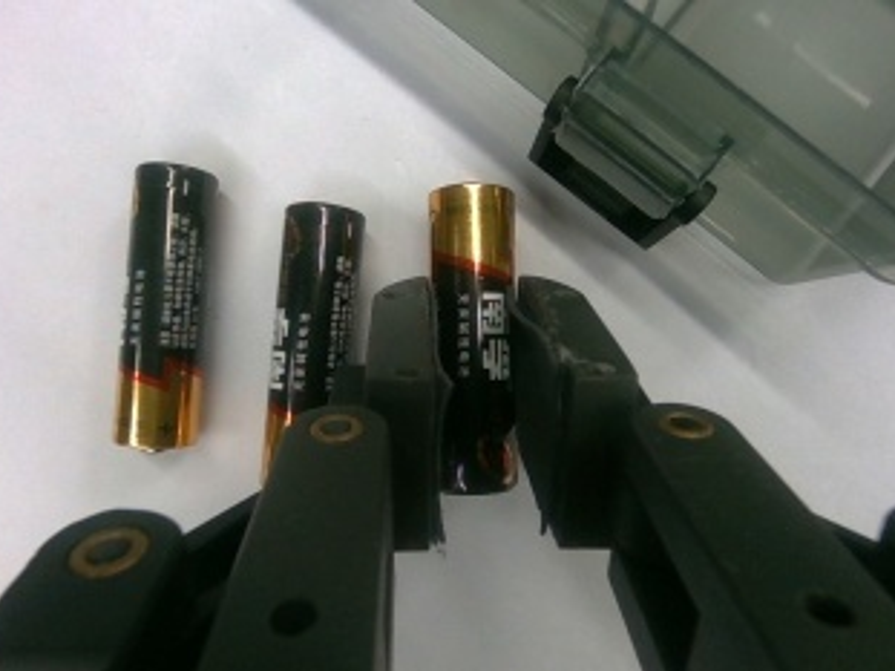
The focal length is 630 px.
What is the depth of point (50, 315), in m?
0.121
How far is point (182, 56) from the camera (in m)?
0.120
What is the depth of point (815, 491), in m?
0.112
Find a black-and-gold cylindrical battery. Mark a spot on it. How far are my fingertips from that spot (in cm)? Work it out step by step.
Where the fingertips would meet: pixel (477, 381), depth ≈ 11.2 cm
Black-and-gold cylindrical battery: pixel (176, 188), depth ≈ 10.7 cm
Forward = object depth − fingertip depth = 10.7 − 11.2 = -0.5 cm
Right of the fingertips ≈ -5.2 cm
Down from the fingertips ≈ -3.3 cm
Distance = √(forward² + right² + down²) = √((-0.5)² + (-5.2)² + (-3.3)²) = 6.2 cm
